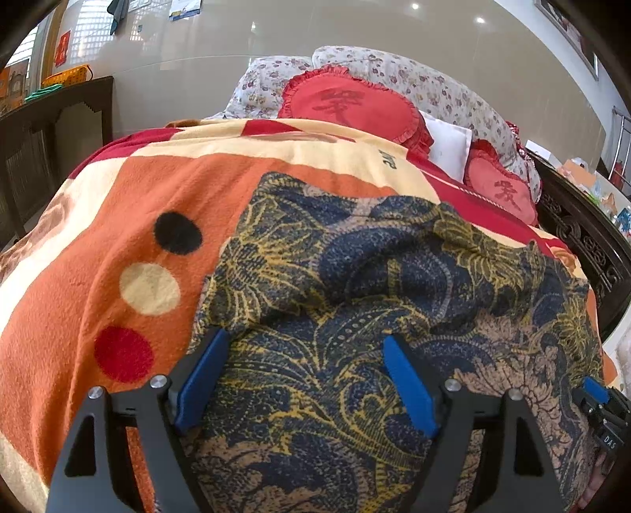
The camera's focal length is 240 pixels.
I'd like the distance from the camera to the spot at pixel (311, 109). Report lengths in cm. Reply in plain English. Its depth is about 51.7 cm.
In this picture, how far from the camera is the spot at pixel (369, 352)? Report lengths in cm. Reply in plain English. Its depth is about 10.4 cm.
If I'm looking through this camera, how far away is the blanket at (99, 245)? Report lengths in cm. Reply in plain English. I'd say 11.5 cm.
How far do you reckon the spot at pixel (331, 474) is from the blanket at (99, 245)? Report lengths in cm. Reply in plain English. Looks like 18.1 cm.
How far back from the lens is the spot at pixel (172, 454)? Report lengths in cm. Reply in plain English. Approximately 4.2 cm.
What's the camera's distance to the spot at pixel (387, 279)? Report lengths in cm. Reply in plain English. About 11.7 cm.
How far apart are the spot at pixel (124, 374) and the spot at pixel (387, 279) in real space, point to point? Report lengths in cm. Reply in plain English. Estimated: 13.4 cm.
Depth of the spot at pixel (310, 104) from the viewer? Report lengths in cm. Reply in plain English. Approximately 52.0 cm.
